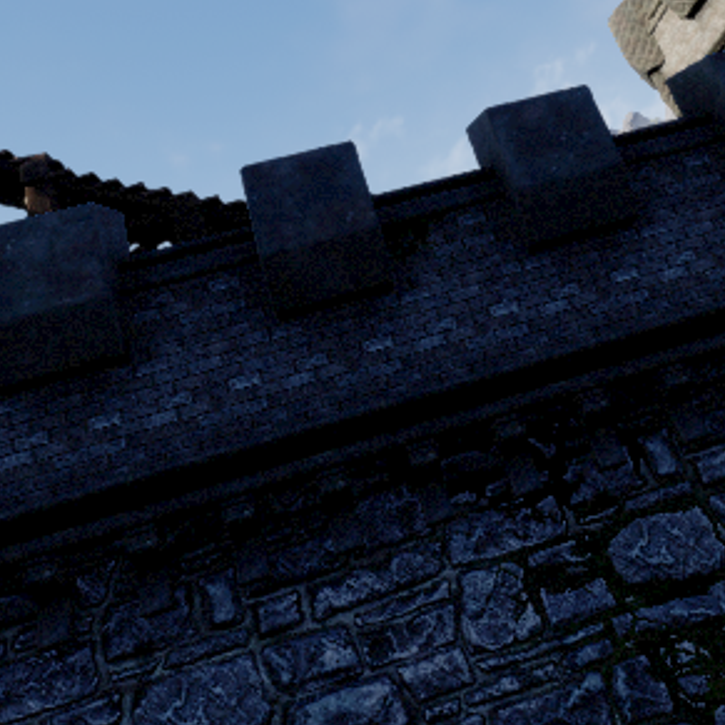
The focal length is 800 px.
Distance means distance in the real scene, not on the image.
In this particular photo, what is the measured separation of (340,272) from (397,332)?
935 mm

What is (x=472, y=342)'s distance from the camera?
8.97 metres

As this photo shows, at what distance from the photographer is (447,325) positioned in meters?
9.05

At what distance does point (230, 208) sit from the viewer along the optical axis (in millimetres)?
11365

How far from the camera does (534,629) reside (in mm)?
8604

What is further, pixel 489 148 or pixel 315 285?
pixel 489 148

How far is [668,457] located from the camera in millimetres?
8972

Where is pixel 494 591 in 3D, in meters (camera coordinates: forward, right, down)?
(8.73, 1.43, 2.35)

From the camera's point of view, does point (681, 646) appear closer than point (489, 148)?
Yes

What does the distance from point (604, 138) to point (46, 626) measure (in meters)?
7.96

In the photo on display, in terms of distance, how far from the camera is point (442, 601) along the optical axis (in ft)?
28.7

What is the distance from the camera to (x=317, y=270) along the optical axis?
8905 millimetres

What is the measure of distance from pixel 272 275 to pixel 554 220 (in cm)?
327

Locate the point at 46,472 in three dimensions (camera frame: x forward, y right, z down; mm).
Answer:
(8877, -3215, 1050)

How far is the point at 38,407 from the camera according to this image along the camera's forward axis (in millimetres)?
9077

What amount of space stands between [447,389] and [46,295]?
4408mm

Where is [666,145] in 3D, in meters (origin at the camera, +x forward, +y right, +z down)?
(9.45, 3.84, -2.74)

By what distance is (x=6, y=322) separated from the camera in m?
8.82

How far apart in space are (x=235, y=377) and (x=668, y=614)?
5245mm

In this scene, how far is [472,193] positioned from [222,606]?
5321 mm
